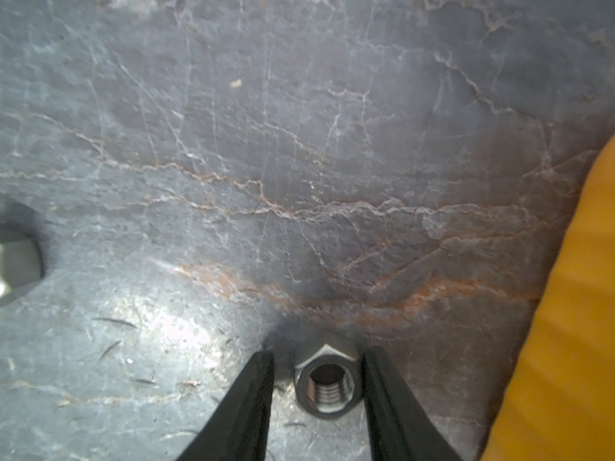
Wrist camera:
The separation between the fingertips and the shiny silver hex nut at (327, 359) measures 0.009 m.
